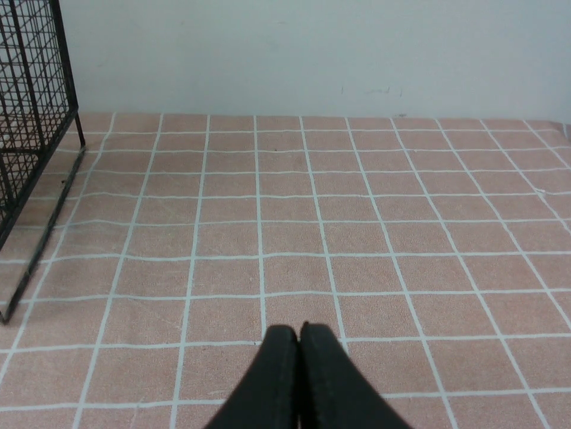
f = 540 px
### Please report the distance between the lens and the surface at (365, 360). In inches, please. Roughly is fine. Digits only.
13

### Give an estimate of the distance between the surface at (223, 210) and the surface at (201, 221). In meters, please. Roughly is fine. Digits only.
0.02

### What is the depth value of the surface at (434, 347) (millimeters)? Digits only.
339

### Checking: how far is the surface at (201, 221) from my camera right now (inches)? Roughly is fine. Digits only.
17

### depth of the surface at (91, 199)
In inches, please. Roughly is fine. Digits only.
18

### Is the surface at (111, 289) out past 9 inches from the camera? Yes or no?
yes

